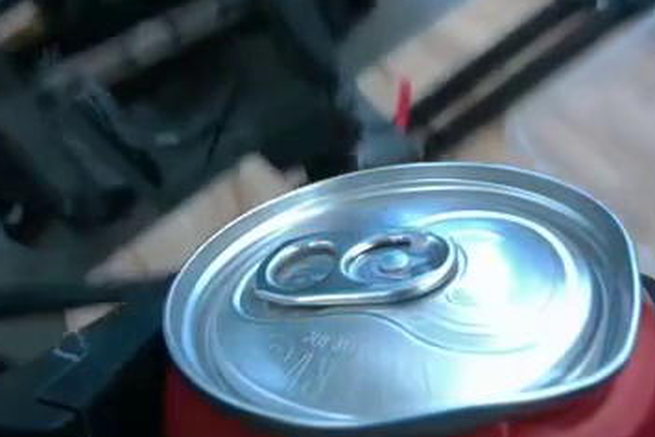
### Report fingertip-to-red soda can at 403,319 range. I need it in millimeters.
34 mm

